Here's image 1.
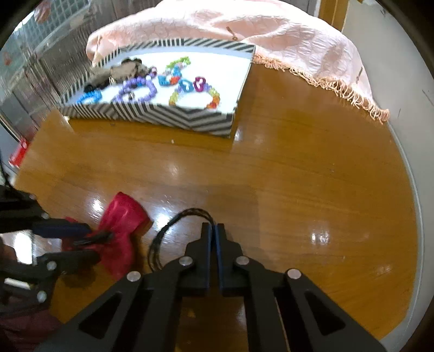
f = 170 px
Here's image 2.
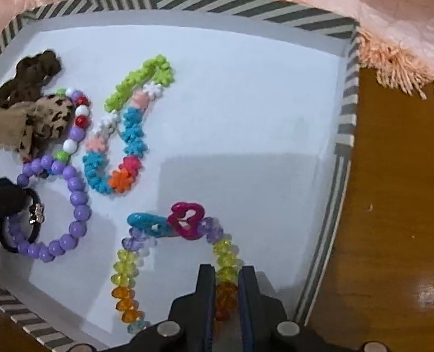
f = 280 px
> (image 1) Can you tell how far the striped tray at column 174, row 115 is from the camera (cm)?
That's 15.9cm.
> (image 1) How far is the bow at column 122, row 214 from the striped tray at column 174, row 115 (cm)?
roughly 10.9cm
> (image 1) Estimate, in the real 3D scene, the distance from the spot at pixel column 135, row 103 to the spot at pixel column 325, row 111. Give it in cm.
Approximately 27.0cm.
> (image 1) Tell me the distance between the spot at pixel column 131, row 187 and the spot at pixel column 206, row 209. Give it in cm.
About 7.9cm.
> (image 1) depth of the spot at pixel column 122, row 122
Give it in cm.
Looks like 19.2cm.
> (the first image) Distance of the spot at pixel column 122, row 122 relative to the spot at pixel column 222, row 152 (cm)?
Around 14.6cm, point to point.
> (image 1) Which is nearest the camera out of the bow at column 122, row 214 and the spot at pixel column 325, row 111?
The bow at column 122, row 214 is closest.
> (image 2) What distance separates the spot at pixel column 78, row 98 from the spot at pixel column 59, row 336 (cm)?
approx 15.5cm
